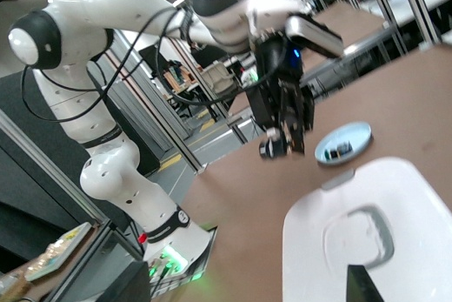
Say the move that gets the fingers lined up with the switch seen at 273,150.
1.5 centimetres to the right, then 1.2 centimetres up
how far till the fingertips are even with the switch seen at 273,150
39.4 centimetres
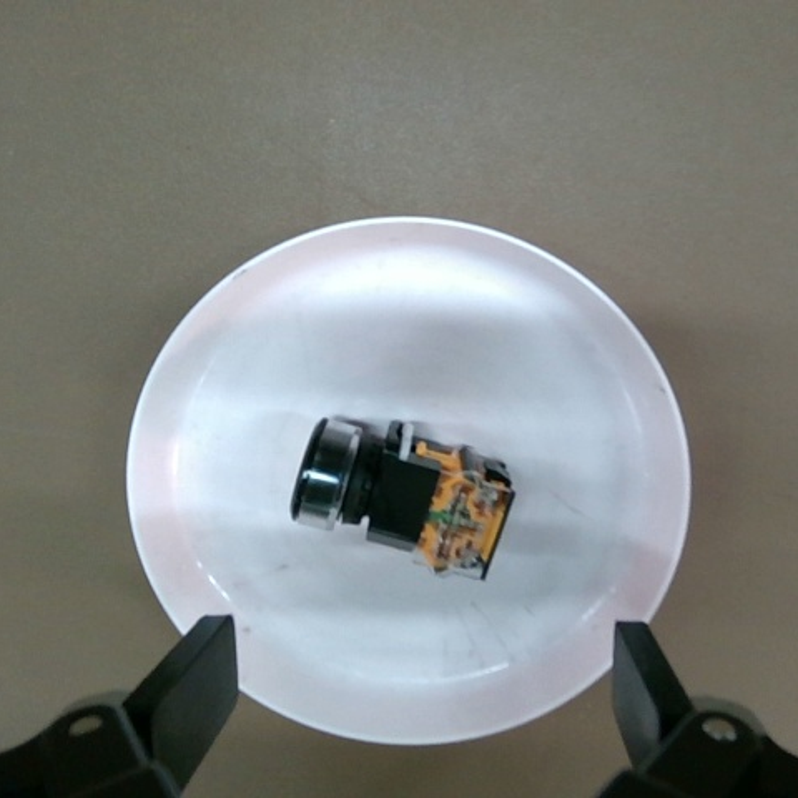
Say the move that gets the fingers lined up with the plate seen at 187,418.
8.5 centimetres to the left, then 4.8 centimetres up
how far till the fingertips are even with the switch seen at 401,497
4.1 centimetres
